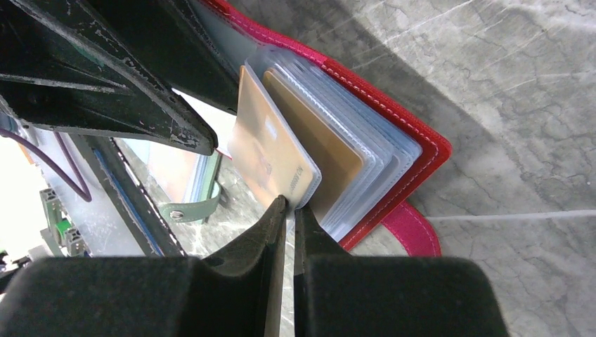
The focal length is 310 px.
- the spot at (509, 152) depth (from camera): 4.3in.
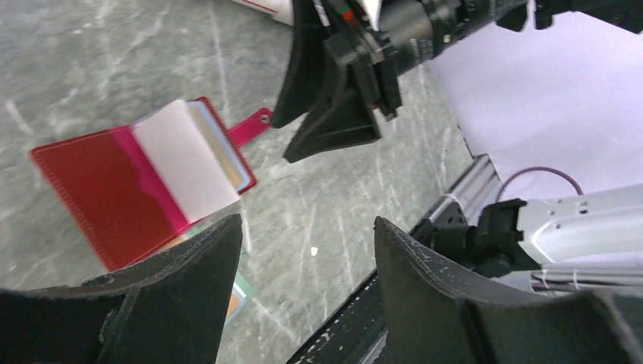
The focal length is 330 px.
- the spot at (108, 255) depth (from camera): 9.2in.
